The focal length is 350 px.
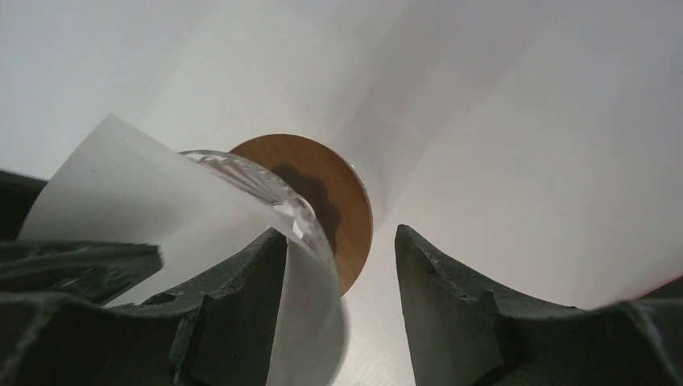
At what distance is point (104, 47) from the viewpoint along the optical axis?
14.54 inches

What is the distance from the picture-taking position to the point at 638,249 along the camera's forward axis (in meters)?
0.284

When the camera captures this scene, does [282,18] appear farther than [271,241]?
Yes

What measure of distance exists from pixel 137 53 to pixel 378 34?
254mm

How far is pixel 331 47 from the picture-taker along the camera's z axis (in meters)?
0.324

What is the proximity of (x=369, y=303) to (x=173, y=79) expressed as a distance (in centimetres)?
30.0

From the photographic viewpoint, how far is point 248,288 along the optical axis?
0.292 ft

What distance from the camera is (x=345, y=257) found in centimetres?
18.3

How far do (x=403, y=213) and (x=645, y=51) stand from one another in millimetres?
234

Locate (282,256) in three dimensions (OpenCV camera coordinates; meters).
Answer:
(-0.024, 0.025, 0.134)

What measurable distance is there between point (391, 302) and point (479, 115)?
18.7 cm

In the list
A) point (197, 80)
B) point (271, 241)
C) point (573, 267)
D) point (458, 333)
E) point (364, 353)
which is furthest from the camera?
point (197, 80)

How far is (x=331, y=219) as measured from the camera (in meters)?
0.182

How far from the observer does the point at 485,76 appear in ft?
0.986

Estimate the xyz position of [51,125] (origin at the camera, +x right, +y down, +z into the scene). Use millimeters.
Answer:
(-330, -76, 385)

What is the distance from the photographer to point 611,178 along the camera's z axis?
28.5cm

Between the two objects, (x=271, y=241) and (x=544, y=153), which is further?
(x=544, y=153)
